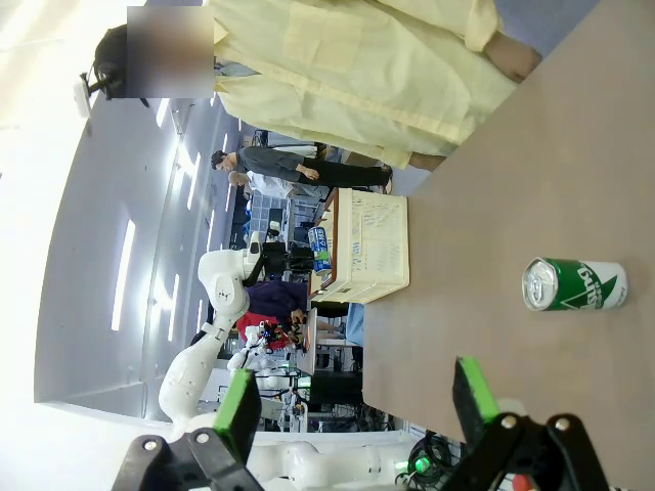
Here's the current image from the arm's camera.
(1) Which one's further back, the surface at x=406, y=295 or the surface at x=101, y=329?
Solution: surface at x=101, y=329
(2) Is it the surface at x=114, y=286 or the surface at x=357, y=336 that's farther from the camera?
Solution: surface at x=114, y=286
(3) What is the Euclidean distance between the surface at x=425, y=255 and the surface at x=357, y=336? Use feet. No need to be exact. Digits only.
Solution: 3
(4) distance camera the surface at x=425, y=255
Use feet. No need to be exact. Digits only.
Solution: 3
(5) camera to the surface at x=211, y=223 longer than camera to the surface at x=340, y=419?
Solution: yes
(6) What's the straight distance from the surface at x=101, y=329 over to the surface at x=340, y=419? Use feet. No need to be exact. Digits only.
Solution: 7
